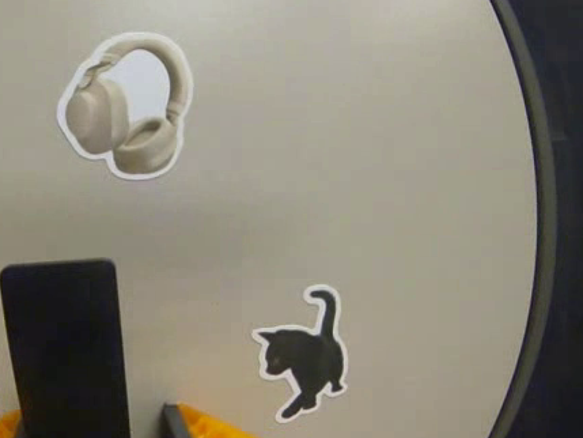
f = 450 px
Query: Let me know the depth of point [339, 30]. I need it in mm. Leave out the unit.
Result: 157
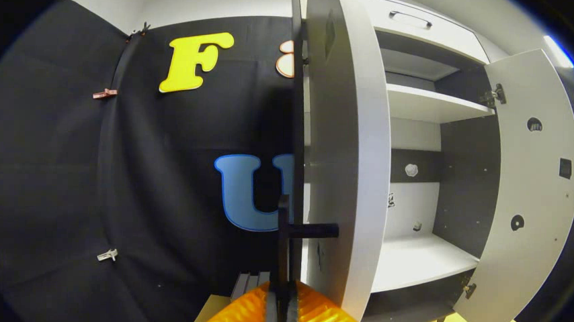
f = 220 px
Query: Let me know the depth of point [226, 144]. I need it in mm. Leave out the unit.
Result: 747
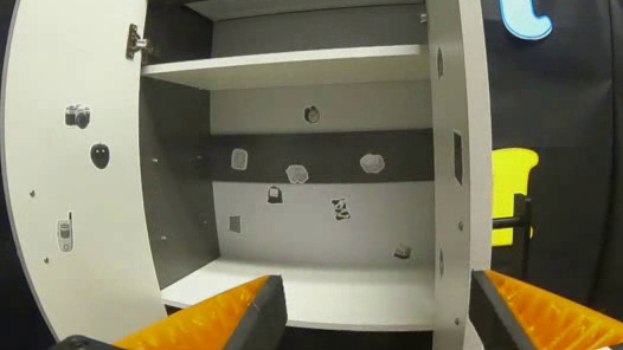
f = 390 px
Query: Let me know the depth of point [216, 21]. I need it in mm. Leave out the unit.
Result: 724
